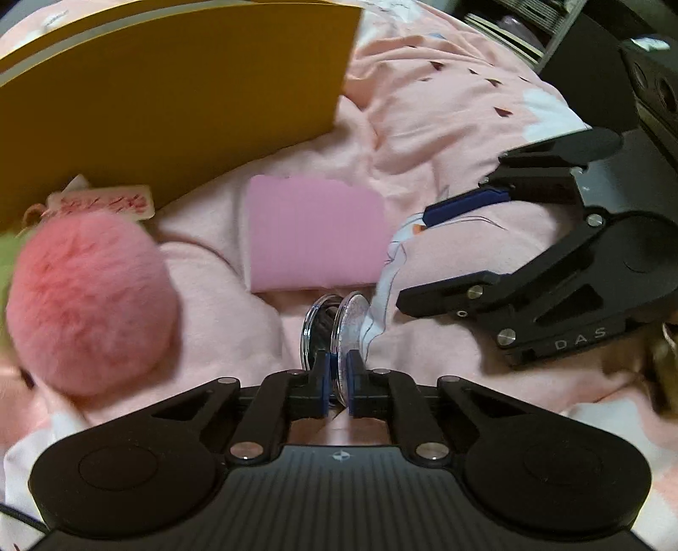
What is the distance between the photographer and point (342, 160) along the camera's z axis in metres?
0.230

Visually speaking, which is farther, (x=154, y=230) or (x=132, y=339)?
(x=154, y=230)

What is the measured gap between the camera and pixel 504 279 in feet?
0.368

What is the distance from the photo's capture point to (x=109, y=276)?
0.085m

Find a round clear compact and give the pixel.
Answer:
(339, 335)

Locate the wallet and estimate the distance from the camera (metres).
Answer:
[314, 233], 0.187 metres

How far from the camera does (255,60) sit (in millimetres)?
143

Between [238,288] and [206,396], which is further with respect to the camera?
[238,288]

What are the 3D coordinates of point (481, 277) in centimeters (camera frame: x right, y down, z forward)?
(5.8, -0.2, 12.2)

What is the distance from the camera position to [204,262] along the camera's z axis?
15.8 cm

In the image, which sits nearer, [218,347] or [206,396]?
[206,396]

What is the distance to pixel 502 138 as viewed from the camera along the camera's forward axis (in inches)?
7.39

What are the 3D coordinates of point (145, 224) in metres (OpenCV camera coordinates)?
(-0.112, -0.033, 0.154)

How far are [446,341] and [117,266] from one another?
0.444 ft

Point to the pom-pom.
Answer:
[91, 303]

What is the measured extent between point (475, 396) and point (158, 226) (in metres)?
0.173

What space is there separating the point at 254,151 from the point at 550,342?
0.204m

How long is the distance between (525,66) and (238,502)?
21.11 inches

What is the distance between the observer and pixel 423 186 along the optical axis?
22.5cm

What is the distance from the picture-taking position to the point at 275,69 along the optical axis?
0.521 ft

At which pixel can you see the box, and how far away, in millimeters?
(170, 98), 122 millimeters
